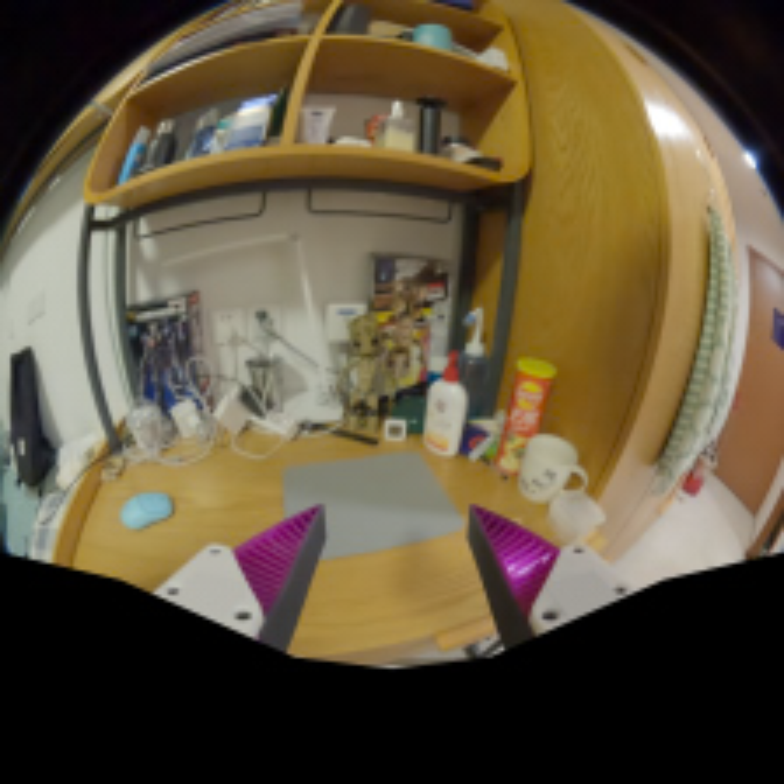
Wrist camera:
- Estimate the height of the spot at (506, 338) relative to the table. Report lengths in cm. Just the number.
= 21.4
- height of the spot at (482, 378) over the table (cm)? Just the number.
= 11.5
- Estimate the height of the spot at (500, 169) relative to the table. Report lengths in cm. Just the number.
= 55.2
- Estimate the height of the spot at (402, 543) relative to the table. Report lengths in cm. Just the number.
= 0.0
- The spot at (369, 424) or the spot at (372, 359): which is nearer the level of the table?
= spot at (369, 424)
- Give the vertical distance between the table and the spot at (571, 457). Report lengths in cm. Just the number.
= 7.9
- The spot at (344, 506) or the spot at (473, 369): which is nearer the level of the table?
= spot at (344, 506)
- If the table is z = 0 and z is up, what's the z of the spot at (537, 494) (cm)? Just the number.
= 2.1
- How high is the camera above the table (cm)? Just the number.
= 36.3
